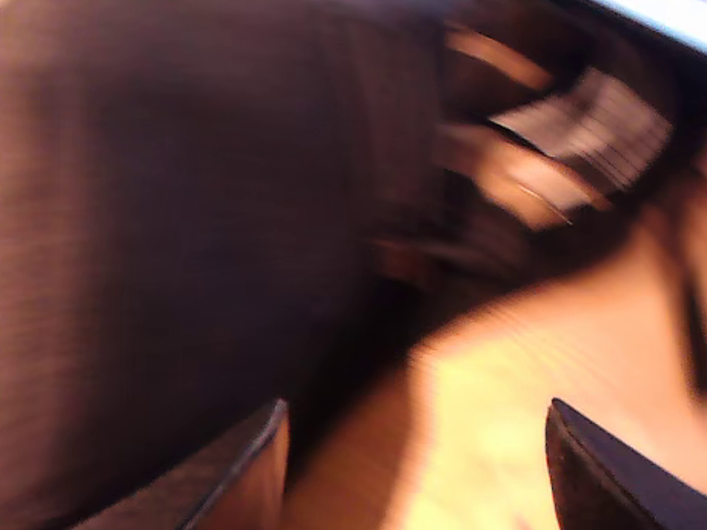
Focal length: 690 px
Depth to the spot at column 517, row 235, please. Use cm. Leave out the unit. 49.0
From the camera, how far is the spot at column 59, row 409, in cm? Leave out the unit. 28.3
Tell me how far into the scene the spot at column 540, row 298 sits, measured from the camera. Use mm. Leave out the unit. 473
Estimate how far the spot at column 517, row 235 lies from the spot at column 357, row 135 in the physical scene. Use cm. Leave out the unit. 15.8
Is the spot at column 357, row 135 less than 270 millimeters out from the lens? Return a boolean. False
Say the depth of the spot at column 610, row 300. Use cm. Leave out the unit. 46.8
